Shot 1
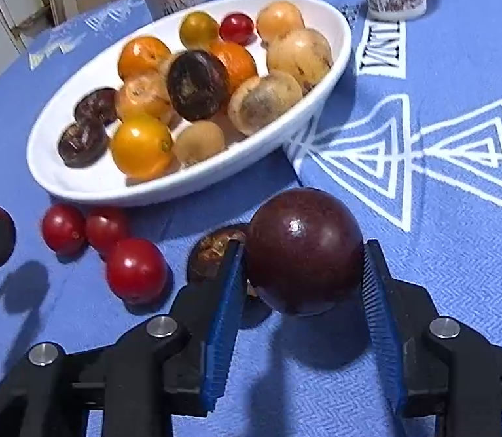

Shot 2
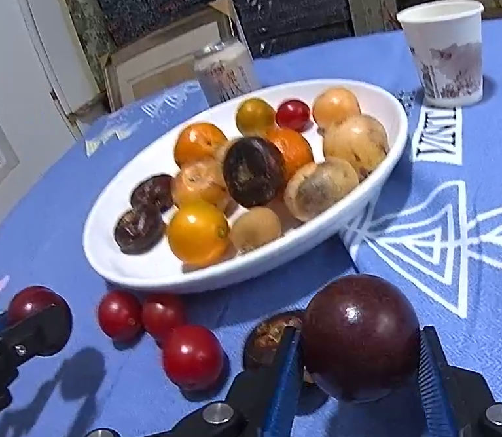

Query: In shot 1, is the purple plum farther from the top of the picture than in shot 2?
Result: no
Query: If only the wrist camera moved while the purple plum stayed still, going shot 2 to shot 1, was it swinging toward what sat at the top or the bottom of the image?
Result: the bottom
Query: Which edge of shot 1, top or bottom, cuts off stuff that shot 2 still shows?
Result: top
